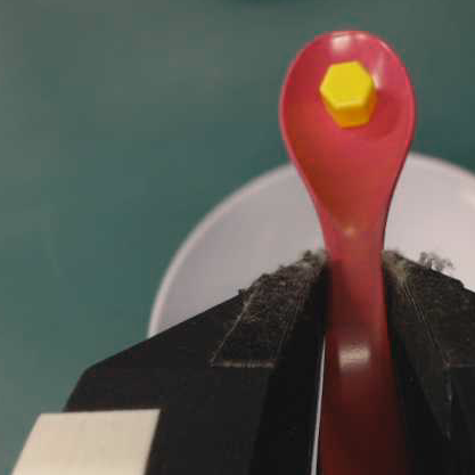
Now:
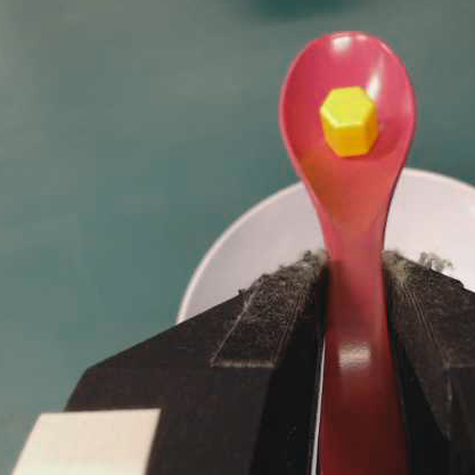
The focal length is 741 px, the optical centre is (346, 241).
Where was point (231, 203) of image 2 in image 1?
[216, 192]
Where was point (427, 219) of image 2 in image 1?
[424, 209]
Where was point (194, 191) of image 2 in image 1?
[177, 179]
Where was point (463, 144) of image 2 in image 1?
[461, 131]
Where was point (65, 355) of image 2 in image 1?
[37, 353]
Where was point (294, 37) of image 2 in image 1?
[284, 18]
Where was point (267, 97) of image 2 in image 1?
[255, 81]
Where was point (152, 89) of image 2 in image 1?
[134, 72]
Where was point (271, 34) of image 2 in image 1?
[260, 16]
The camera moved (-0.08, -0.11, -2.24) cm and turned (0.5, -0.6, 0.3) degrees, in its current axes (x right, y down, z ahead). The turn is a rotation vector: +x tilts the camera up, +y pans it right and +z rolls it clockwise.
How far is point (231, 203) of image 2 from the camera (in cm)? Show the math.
Same point in image 1: (216, 192)
Lens distortion: small
Without the rotation = (216, 192) rotated by (-0.5, 0.6, -0.3) degrees = (224, 199)
Shift in x = 224 − 231 = -7 px, too small to triangulate
Depth by eye ≈ 43.3 cm
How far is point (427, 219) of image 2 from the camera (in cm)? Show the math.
Same point in image 1: (424, 209)
Lens distortion: small
Without the rotation = (424, 209) rotated by (-0.5, 0.6, -0.3) degrees = (432, 215)
Shift in x = 432 − 427 = 5 px, too small to triangulate
Depth by eye ≈ 35.5 cm
